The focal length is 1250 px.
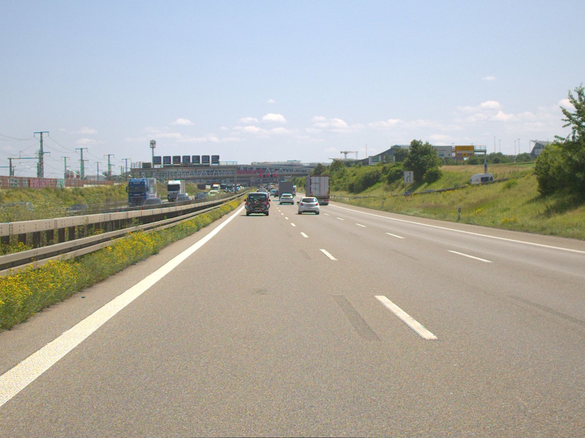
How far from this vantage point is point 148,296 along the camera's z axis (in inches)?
728

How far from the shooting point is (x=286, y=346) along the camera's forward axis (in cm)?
1262

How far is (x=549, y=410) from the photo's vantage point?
29.6ft

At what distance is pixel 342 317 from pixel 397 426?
24.3 ft

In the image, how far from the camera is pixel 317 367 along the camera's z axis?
11138mm

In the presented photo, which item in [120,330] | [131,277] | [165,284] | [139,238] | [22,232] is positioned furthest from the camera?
[139,238]

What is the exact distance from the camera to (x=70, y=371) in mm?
10823

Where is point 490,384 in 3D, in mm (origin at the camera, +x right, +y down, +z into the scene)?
(1611, 1339, 10235)

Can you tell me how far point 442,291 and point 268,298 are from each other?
3096mm

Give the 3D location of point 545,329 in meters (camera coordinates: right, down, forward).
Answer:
(2.91, 1.27, 14.46)

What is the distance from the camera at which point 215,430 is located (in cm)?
804

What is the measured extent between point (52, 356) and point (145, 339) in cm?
164

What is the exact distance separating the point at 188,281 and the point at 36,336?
895cm

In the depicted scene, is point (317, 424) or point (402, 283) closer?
point (317, 424)

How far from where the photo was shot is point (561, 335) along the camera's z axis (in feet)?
45.5

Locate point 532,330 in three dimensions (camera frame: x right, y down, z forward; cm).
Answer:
(277, 128, 1453)

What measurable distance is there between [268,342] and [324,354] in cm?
111

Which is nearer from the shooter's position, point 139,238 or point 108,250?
point 108,250

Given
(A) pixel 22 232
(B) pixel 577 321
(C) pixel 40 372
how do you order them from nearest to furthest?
(C) pixel 40 372 → (B) pixel 577 321 → (A) pixel 22 232

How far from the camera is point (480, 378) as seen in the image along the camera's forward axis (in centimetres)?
1057

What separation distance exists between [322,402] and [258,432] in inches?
51.5

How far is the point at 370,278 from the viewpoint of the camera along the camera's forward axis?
23.4 meters

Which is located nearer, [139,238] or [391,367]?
[391,367]
